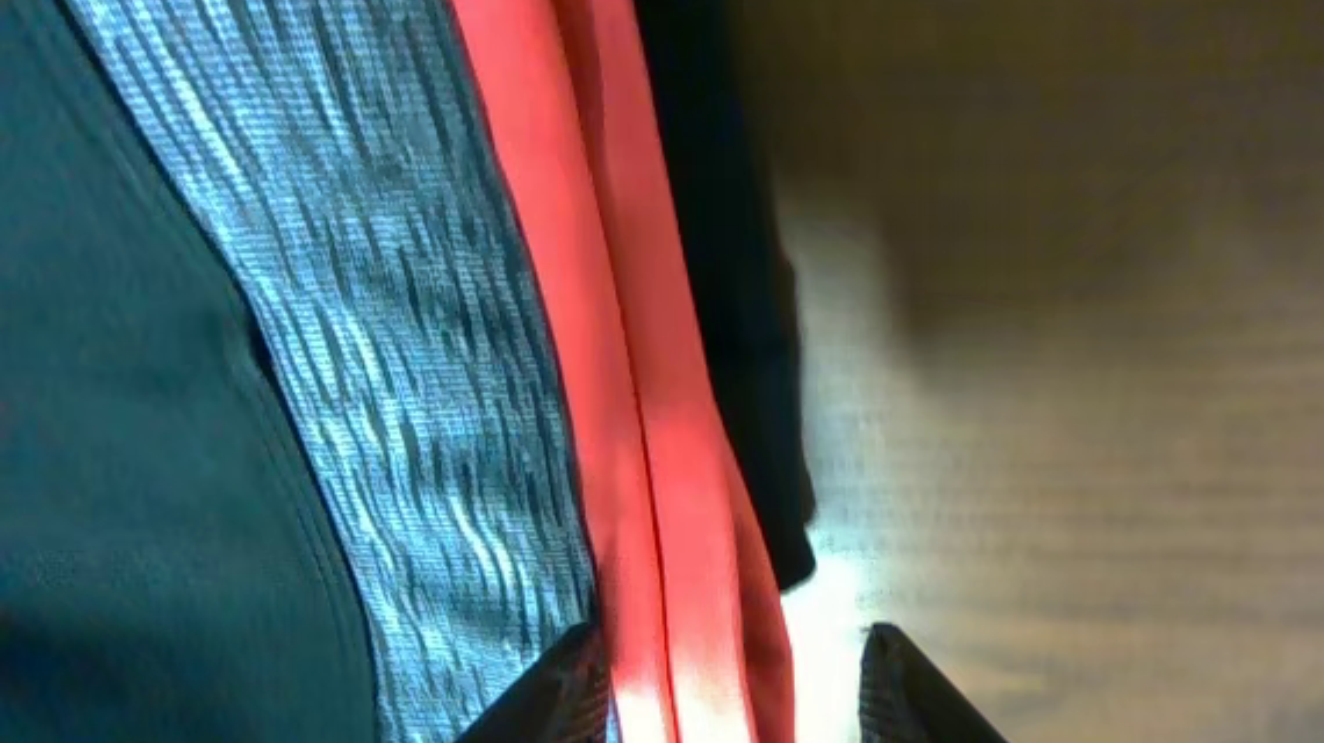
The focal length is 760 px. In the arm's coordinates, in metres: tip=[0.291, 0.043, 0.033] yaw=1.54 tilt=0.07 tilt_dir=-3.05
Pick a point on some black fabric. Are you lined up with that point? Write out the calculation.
Black fabric: pixel (189, 716)
Going straight down, the gripper lands at: (736, 626)
Gap right in the picture ≈ -0.114 m
Gap up in the picture ≈ -0.049 m
Picture right, in the arm's axes = (cos(yaw), sin(yaw)) = (cos(1.54), sin(1.54)) = (0.031, 1.000)
Picture up, in the arm's axes = (-sin(yaw), cos(yaw)) = (-1.000, 0.031)
Move = gap right · picture right + gap up · picture up = -0.114 · (0.031, 1.000) + (-0.049) · (-1.000, 0.031) = (0.045, -0.116) m
Target = tip + move = (0.291, 0.043) + (0.045, -0.116) = (0.336, -0.073) m
Distance to move = √(0.045² + (-0.116)²) = 0.124 m
Lined up (within 0.02 m)? 0.124 ≥ 0.02, so no
